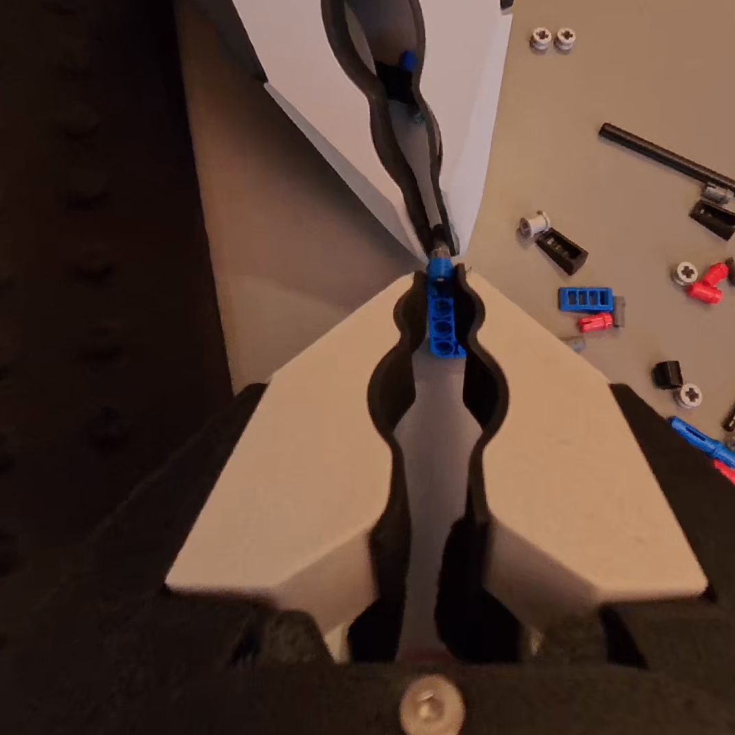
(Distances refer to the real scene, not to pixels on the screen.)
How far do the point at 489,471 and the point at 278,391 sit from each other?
0.038 metres

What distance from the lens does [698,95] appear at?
193mm

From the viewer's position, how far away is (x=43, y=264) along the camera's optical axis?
0.494 feet

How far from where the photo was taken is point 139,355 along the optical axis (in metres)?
0.147

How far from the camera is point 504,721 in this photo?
0.163 ft

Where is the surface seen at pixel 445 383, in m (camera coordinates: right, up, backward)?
(0.025, -0.004, -0.165)

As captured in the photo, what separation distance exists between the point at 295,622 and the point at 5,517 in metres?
0.102

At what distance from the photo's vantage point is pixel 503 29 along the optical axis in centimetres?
11.9

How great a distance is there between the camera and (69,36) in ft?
0.548

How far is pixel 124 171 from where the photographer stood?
0.525 ft

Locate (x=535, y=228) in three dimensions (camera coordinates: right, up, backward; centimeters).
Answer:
(5.6, 4.6, -17.2)

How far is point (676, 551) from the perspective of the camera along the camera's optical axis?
2.55 inches

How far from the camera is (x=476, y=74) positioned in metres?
0.124

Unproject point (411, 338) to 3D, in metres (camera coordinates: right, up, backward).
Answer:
(0.011, 0.007, -0.126)
